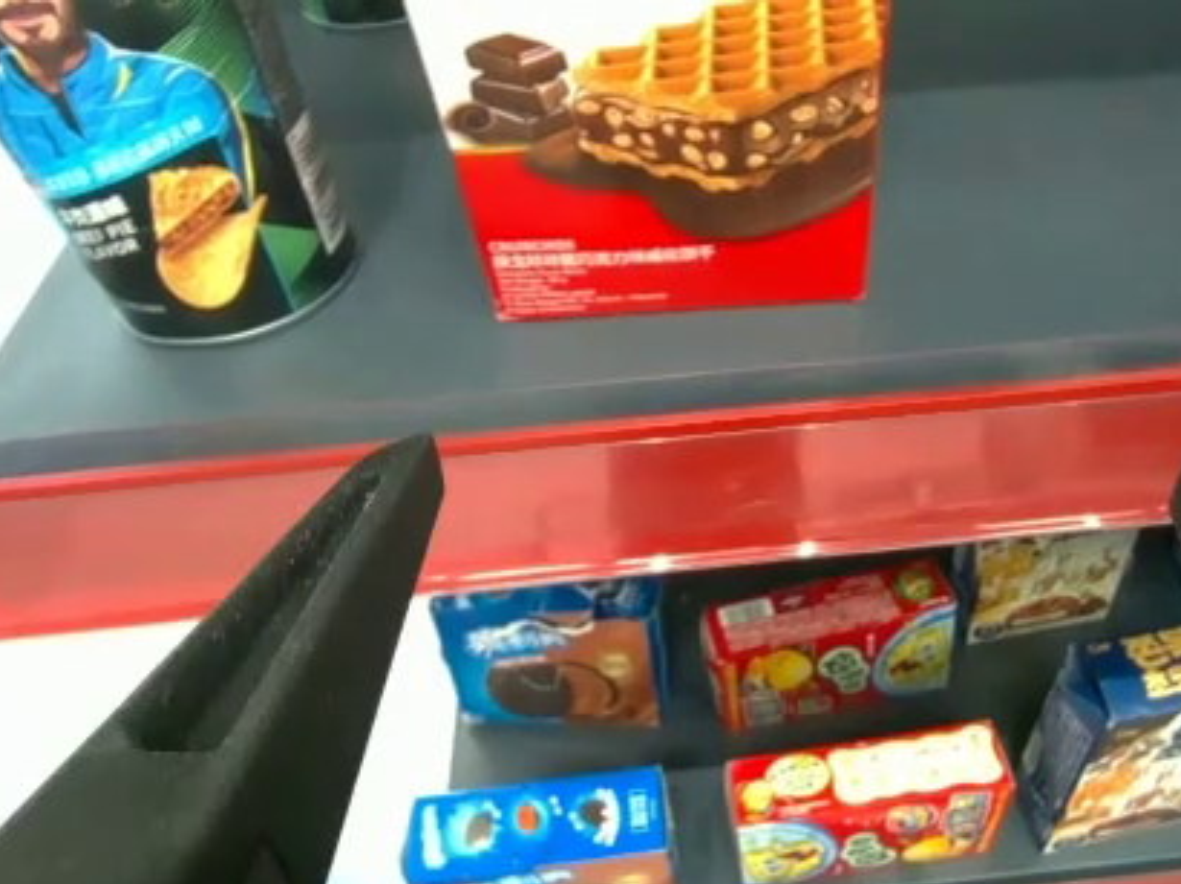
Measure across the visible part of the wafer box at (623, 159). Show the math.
Physical size ≈ 9.4 cm
Endpoints: (456, 159), (877, 159)
Apparent size = 877 - 456 = 421 px
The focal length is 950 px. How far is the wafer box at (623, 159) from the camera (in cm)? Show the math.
Depth = focal length · physical size / apparent size = 950 · 9.4 / 421 = 21.2 cm
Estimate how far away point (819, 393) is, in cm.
23.4
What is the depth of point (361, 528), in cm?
10.5
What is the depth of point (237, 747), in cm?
7.9
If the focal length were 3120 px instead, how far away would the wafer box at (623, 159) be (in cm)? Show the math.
Depth = focal length · physical size / apparent size = 3120 · 9.4 / 421 = 69.7 cm
